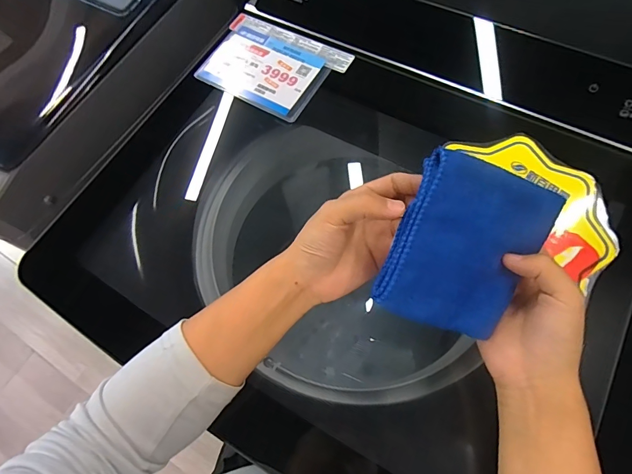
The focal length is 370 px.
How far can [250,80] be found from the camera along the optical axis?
0.482m

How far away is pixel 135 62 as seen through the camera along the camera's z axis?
58.5 cm

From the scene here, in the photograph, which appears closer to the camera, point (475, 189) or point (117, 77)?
point (475, 189)

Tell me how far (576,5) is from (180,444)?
1.027 m

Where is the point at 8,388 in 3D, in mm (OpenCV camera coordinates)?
(-1138, 562, 1379)

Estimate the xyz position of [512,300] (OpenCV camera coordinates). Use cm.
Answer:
(16.3, 5.3, 30.9)

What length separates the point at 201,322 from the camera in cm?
30.8

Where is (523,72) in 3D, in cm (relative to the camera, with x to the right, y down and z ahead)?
(47.0, -37.2, 84.3)

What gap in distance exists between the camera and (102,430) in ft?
0.923

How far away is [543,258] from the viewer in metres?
0.270

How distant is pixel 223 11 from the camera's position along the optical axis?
27.27 inches

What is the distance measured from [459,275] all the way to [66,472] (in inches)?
12.05

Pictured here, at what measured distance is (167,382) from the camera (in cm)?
29.0

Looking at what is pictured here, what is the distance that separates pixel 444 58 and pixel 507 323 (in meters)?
0.739

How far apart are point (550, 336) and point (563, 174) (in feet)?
0.707

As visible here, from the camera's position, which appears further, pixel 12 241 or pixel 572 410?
pixel 12 241

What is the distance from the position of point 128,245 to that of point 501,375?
0.429 metres

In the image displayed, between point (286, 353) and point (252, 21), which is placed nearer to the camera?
point (252, 21)

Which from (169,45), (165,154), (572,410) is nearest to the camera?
(572,410)

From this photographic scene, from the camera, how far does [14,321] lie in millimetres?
1425

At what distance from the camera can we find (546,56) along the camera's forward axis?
31.27 inches

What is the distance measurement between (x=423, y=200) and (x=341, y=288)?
0.327 ft

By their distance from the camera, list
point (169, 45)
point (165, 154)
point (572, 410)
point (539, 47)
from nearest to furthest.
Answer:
point (572, 410)
point (165, 154)
point (169, 45)
point (539, 47)
